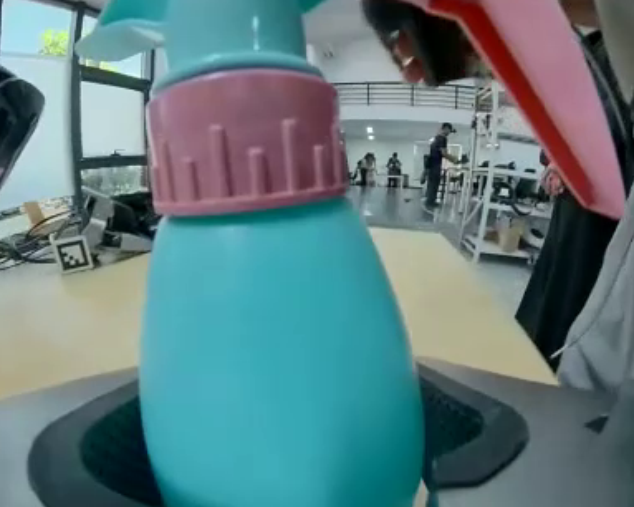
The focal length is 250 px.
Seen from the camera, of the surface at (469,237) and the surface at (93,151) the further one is the surface at (469,237).
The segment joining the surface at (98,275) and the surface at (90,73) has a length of two hundred fifty-two centimetres.
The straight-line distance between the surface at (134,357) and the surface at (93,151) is two hundred sixty centimetres.
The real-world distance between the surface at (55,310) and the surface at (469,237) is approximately three hundred forty-four centimetres.
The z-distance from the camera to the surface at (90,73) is one hundred thirty-six centimetres.
